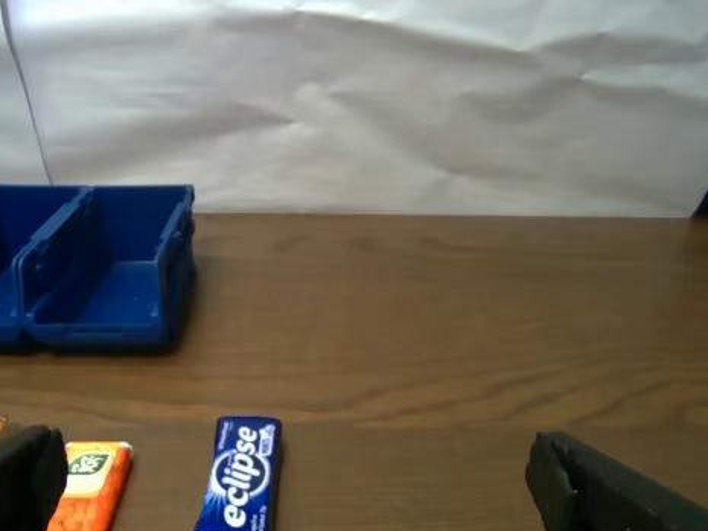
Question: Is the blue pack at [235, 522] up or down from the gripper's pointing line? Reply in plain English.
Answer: In the gripper frame, the vertical direction toward the blue pack at [235, 522] is down.

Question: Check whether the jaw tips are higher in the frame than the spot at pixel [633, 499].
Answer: Yes.

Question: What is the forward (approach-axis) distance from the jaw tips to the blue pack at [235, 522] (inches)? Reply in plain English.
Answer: Depth-wise, along the approach, the blue pack at [235, 522] lies in front of the fingers by 3.1 in.

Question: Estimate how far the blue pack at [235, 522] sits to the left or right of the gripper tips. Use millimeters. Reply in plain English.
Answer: Relative to the jaws, the side-to-side position of the blue pack at [235, 522] is 34 mm to the left.

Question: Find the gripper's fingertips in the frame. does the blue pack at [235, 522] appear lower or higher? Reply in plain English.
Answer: The blue pack at [235, 522] is lower in the frame.

